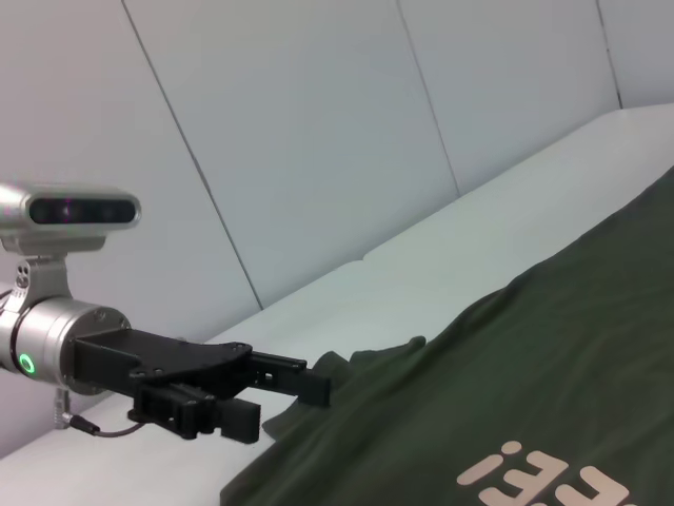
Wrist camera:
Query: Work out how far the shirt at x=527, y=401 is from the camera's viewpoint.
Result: 47.1 centimetres
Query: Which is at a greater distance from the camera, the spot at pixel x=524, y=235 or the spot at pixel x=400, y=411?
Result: the spot at pixel x=524, y=235
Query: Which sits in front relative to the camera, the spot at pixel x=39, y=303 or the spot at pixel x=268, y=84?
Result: the spot at pixel x=39, y=303
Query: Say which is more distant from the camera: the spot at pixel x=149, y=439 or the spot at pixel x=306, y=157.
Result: the spot at pixel x=306, y=157
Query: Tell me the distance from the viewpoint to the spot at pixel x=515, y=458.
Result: 42.0 centimetres
